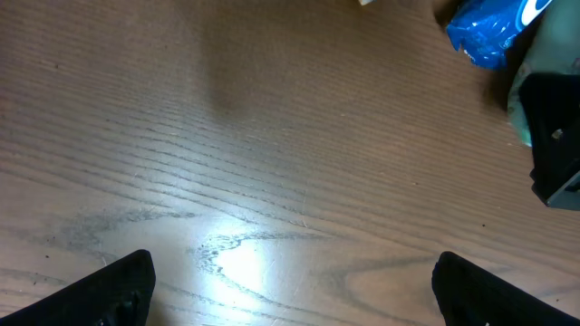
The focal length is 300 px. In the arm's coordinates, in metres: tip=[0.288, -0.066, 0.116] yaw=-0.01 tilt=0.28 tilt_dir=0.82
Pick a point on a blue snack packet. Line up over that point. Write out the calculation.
Blue snack packet: at (488, 23)
Where the gripper would land: (258, 167)
Offset right in the picture ≈ 0.139 m
Offset up in the picture ≈ 0.096 m
Picture right, in the arm's axes = (cos(yaw), sin(yaw)) = (cos(-0.01), sin(-0.01)) = (1.000, -0.010)
Picture up, in the arm's axes = (-sin(yaw), cos(yaw)) = (0.010, 1.000)
Move = offset right · picture right + offset up · picture up = 0.139 · (1.000, -0.010) + 0.096 · (0.010, 1.000) = (0.140, 0.095) m
Goal = tip + move = (0.288, -0.066) + (0.140, 0.095) = (0.428, 0.029) m
Distance to move = √(0.140² + 0.095²) = 0.169 m
Lined up before the move (within 0.02 m)? 0.169 ≥ 0.02, so no
